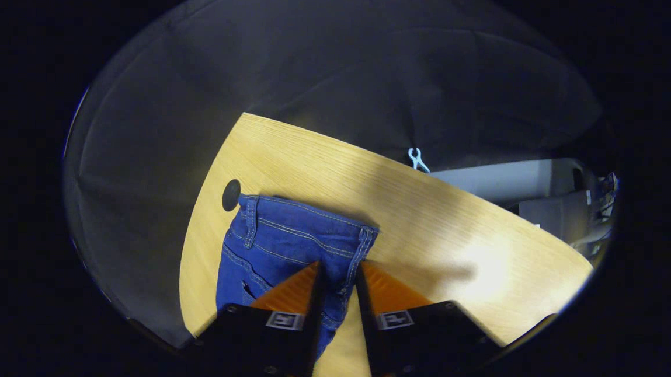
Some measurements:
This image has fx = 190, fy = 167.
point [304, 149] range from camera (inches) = 8.1
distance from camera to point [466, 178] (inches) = 26.5
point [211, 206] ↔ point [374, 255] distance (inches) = 11.1
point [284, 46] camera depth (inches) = 9.6
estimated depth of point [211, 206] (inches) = 10.8
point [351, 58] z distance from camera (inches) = 11.8
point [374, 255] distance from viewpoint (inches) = 5.4
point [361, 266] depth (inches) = 5.0
